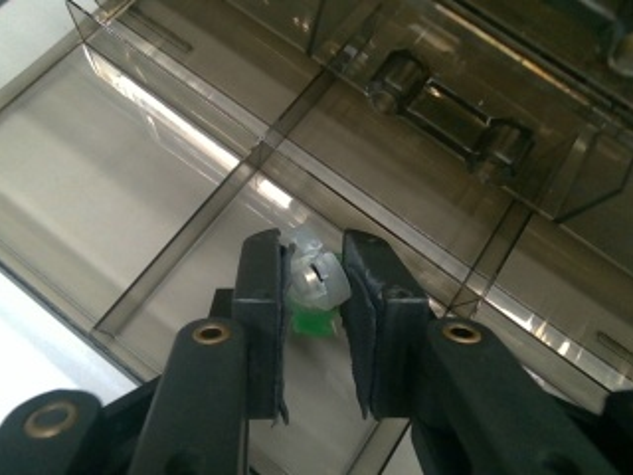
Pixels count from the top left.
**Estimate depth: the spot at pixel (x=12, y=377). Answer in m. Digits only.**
0.104

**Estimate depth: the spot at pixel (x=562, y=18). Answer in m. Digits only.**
0.065

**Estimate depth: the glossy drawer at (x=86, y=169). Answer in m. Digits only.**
0.124

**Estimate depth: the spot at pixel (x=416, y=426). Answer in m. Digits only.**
0.075

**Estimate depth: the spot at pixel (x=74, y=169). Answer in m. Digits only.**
0.124

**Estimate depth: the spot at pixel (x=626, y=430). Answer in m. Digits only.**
0.057

